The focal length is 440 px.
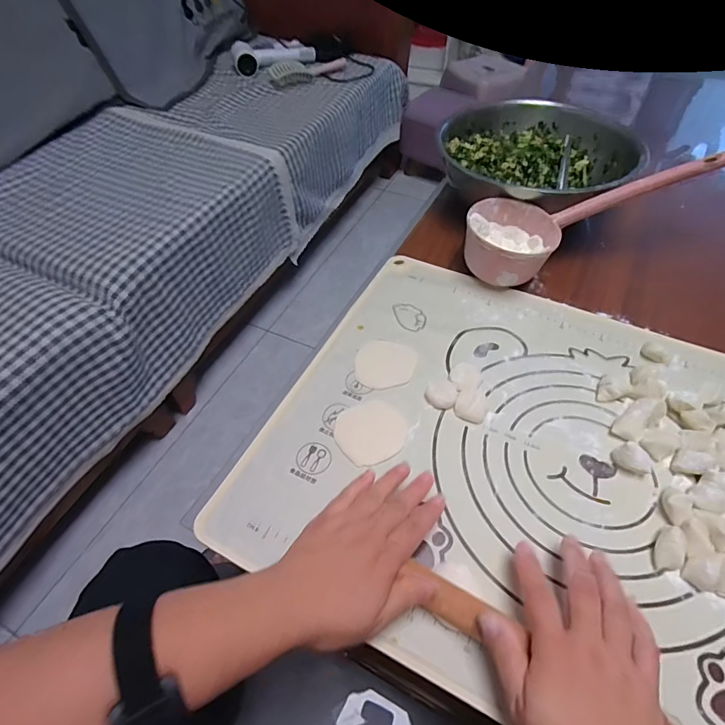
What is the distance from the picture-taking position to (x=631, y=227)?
0.684 m

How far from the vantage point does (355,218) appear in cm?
157.8

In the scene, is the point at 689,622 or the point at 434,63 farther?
the point at 434,63

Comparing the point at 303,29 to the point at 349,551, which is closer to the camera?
the point at 349,551

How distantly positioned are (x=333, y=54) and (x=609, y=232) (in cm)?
116.5

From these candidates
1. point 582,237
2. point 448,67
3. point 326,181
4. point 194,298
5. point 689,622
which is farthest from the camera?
point 448,67

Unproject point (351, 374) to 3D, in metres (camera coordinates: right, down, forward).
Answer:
(-0.013, 0.014, 0.507)

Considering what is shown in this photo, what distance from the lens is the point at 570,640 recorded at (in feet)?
0.976

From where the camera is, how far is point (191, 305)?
35.62 inches

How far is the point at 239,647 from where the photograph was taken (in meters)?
0.265

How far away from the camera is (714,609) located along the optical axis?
1.157 feet

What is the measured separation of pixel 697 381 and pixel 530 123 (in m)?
0.541

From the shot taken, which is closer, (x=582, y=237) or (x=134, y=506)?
(x=582, y=237)

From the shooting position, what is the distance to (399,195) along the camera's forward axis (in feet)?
5.562

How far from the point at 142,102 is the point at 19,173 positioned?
1.346ft

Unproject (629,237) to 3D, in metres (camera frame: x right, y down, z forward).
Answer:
(0.409, -0.191, 0.669)

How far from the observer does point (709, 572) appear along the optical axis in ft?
1.149

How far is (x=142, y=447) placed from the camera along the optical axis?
981mm

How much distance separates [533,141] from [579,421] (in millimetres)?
524

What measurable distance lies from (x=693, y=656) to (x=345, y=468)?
1.021 ft

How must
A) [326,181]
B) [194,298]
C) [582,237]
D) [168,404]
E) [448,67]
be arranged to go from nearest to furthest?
[582,237] → [194,298] → [168,404] → [326,181] → [448,67]

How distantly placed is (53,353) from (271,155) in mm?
640

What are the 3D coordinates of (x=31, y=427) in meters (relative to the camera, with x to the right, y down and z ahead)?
(-0.506, 0.099, 0.668)
